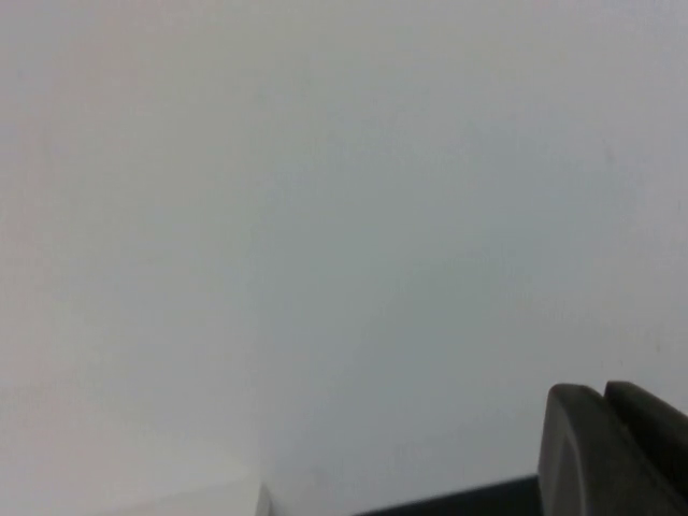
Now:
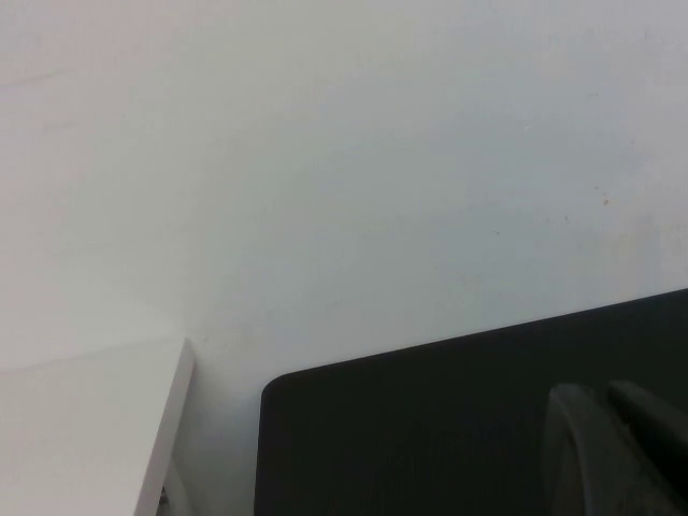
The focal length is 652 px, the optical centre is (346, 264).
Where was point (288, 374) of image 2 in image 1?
out of view
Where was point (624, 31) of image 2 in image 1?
[655, 197]
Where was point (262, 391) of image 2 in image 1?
out of view
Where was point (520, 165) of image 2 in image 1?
[570, 317]
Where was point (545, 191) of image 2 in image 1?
[596, 341]
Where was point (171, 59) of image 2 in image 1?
[249, 242]
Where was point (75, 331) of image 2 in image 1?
[157, 486]
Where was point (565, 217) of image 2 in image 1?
[619, 365]
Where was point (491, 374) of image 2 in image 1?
out of view
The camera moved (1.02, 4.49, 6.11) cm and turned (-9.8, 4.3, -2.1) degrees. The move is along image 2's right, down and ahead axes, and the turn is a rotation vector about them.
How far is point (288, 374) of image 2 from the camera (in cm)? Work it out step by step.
In image 1: out of view, so can't triangulate
Depth by eye: about 78.1 cm
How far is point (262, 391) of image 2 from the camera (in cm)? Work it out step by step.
In image 1: out of view, so can't triangulate
Depth by eye: about 76.7 cm
